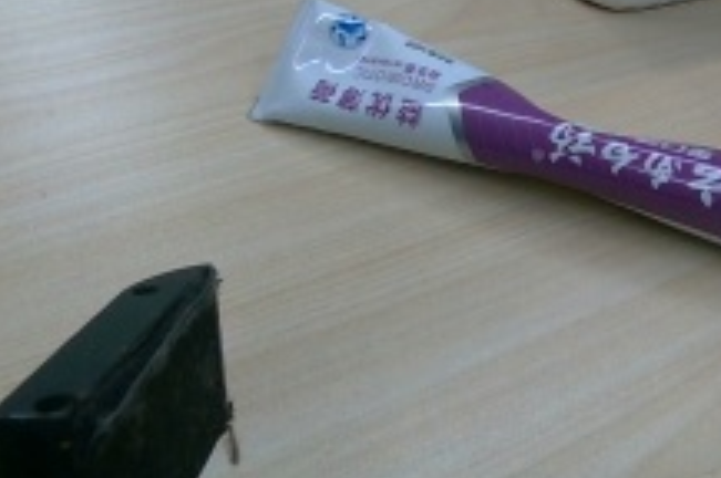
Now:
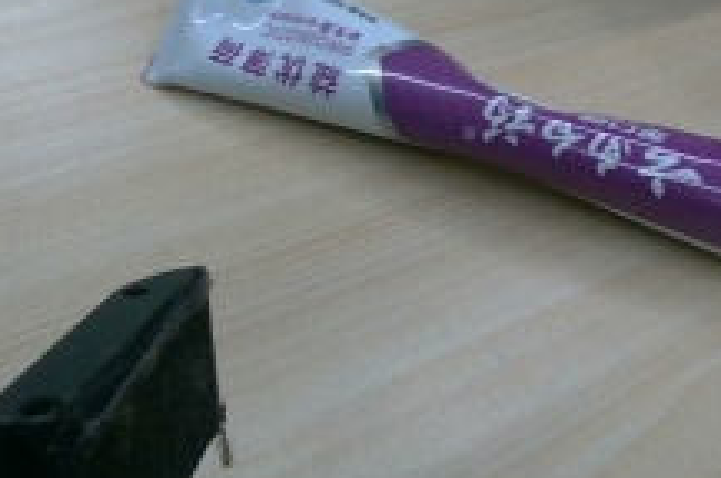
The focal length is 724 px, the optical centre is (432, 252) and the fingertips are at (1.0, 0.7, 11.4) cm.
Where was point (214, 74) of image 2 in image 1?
[313, 110]
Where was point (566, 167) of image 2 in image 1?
[624, 183]
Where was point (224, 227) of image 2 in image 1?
[323, 239]
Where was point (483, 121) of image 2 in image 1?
[550, 144]
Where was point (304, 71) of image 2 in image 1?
[391, 106]
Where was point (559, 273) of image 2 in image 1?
[618, 278]
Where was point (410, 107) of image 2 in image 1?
[485, 134]
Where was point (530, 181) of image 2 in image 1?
[591, 197]
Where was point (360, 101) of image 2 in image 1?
[441, 130]
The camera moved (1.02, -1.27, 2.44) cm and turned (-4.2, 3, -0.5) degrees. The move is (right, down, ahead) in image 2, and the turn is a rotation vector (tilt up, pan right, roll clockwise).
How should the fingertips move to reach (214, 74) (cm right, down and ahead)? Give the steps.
Match in image 1: (313, 110)
Lens distortion: small
Corrected for the turn = (313, 110) rotated by (4.2, -3, 0.5) degrees = (273, 51)
Shift in x = 273 - 214 = 59 px
Pixels from centre = 273 - 432 = -159 px
Depth = (focal length * move right - pixels from centre * move ahead) / shift = (724 * 1.02 - (-159) * 2.44) / 59 = (738.48 - (-387.96)) / 59 = 1126.44 / 59 = 19.1 cm
Right of the camera = (x - centre x) * depth / focal length = (214 - 432) * 19.1 / 724 = -5.8 cm
Down from the camera = (y - centre y) * depth / focal length = (74 - 252) * 19.1 / 724 = -4.7 cm
Offset = (right, down, depth) - fingertips = (-5.8, -4.7, 19.1) - (1.0, 0.7, 11.4) = (-6.8, -5.4, 7.7) cm
Between the fingers? no
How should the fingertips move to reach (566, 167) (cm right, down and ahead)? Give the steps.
Match in image 1: (624, 183)
Lens distortion: small
Corrected for the turn = (624, 183) rotated by (4.2, -3, 0.5) degrees = (586, 132)
Shift in y = 132 - 167 = -35 px
Pixels from centre = 132 - 252 = -120 px
Depth = (focal length * move down - pixels from centre * move ahead) / shift = (724 * (-1.27) - (-120) * 2.44) / (-35) = (-919.48 - (-292.8)) / (-35) = -626.68 / (-35) = 17.9 cm
Right of the camera = (x - centre x) * depth / focal length = (566 - 432) * 17.9 / 724 = 3.3 cm
Down from the camera = (y - centre y) * depth / focal length = (167 - 252) * 17.9 / 724 = -2.1 cm
Offset = (right, down, depth) - fingertips = (3.3, -2.1, 17.9) - (1.0, 0.7, 11.4) = (2.3, -2.8, 6.5) cm
Between the fingers? no
